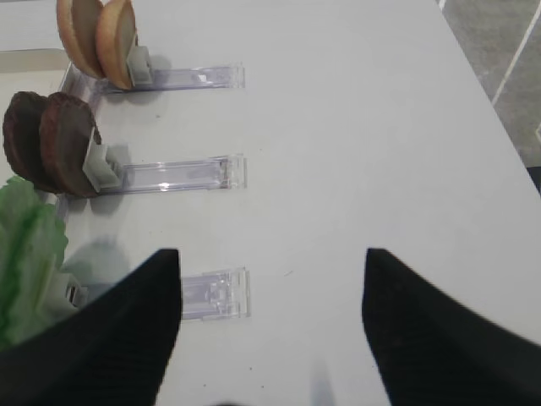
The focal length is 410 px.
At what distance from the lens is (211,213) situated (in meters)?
0.380

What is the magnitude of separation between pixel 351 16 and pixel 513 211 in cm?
34.4

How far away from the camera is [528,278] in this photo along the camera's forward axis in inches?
13.29

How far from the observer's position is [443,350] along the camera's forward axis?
0.071 metres

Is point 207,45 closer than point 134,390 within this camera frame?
No

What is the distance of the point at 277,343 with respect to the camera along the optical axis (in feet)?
1.014

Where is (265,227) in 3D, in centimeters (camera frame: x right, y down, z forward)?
(-0.7, 3.3, 37.1)

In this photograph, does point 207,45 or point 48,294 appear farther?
point 207,45

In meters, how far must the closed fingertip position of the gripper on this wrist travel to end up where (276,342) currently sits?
0.207

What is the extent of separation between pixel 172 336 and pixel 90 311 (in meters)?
0.035

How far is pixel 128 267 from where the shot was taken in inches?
13.73

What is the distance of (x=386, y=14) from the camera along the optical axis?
22.69 inches

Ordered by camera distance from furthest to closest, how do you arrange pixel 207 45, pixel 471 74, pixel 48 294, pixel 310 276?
pixel 207 45, pixel 471 74, pixel 310 276, pixel 48 294

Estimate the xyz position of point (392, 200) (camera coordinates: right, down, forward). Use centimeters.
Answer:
(11.2, 0.9, 38.6)

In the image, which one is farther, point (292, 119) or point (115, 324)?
point (292, 119)

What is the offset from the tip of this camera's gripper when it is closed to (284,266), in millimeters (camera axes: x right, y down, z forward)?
(10, 39, 225)

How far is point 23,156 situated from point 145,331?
0.964ft

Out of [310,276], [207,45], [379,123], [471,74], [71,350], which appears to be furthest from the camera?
[207,45]

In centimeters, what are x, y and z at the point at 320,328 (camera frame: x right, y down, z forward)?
(3.6, 10.5, 31.5)

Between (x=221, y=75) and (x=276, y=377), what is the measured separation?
346 mm

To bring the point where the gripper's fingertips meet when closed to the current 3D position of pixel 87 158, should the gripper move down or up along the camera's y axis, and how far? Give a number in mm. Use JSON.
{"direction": "up", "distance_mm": 53}

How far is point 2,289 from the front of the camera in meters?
0.234

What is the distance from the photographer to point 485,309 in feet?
1.058

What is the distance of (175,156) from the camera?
0.422 m

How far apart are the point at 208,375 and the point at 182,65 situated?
0.364 meters

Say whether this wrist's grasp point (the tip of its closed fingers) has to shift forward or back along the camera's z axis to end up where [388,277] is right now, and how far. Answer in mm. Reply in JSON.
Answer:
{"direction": "back", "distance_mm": 24}

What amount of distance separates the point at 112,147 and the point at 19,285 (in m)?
0.213
